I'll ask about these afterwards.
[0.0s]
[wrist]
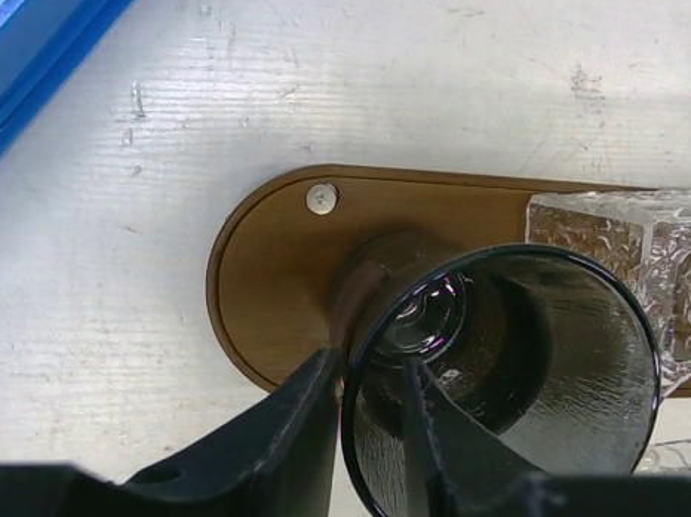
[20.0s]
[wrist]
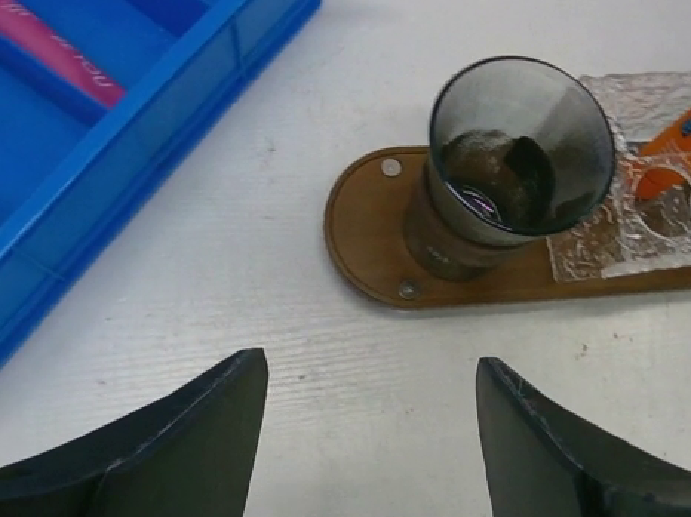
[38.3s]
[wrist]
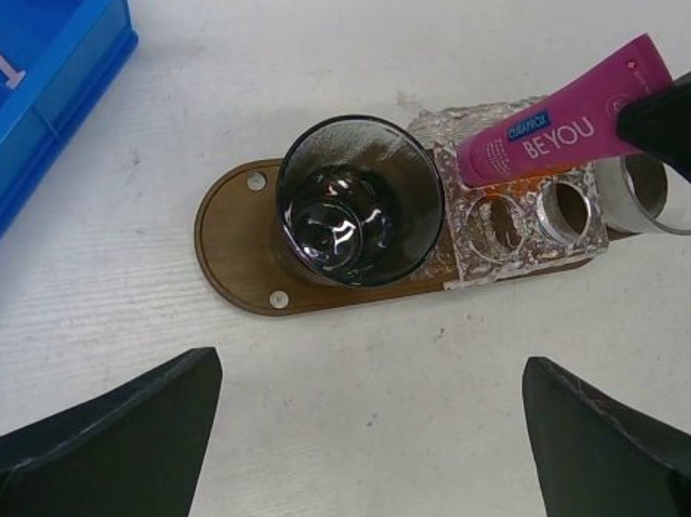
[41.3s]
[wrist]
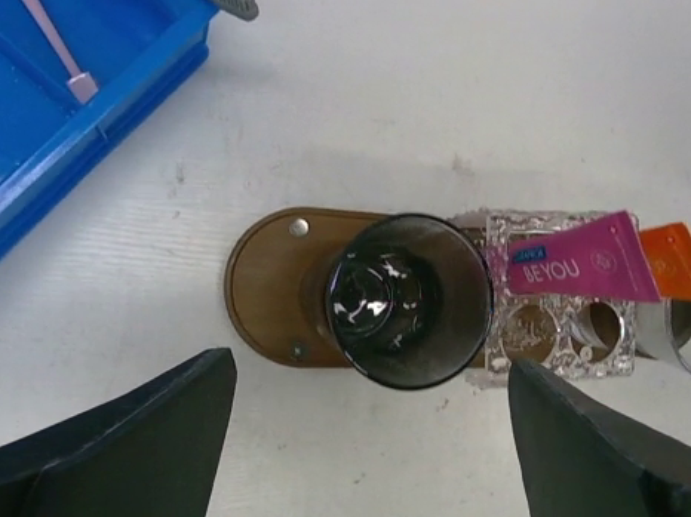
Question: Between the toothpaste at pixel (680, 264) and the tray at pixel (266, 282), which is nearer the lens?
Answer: the toothpaste

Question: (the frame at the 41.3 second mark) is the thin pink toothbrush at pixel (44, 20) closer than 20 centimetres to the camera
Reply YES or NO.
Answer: NO

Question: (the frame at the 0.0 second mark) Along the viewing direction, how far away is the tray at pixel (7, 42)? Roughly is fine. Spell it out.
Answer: seventeen centimetres

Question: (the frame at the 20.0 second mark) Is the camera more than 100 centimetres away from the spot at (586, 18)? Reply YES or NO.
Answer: NO

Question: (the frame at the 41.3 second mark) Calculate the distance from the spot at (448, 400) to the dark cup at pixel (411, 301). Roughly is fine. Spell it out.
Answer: thirteen centimetres

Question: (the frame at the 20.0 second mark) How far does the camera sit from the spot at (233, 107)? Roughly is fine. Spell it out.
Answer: thirty-nine centimetres

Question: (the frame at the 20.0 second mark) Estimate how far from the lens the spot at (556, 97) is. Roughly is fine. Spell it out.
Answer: twenty-six centimetres

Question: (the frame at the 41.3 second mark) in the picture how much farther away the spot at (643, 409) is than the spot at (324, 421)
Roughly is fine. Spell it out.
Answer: seven centimetres

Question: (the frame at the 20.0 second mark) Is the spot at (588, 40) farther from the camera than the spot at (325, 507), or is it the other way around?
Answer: the spot at (588, 40)

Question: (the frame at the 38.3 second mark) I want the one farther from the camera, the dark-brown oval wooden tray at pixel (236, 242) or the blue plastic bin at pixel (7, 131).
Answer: the dark-brown oval wooden tray

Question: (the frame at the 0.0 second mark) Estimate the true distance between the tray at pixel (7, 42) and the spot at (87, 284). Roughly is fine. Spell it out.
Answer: eleven centimetres

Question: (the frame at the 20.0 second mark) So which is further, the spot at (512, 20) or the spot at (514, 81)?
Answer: the spot at (512, 20)

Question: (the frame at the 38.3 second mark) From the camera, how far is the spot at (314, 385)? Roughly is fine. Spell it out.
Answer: forty centimetres

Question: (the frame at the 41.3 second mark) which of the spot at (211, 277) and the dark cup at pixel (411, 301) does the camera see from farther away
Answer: the spot at (211, 277)

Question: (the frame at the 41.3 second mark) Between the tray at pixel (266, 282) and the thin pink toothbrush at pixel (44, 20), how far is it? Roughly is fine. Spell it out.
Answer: nineteen centimetres

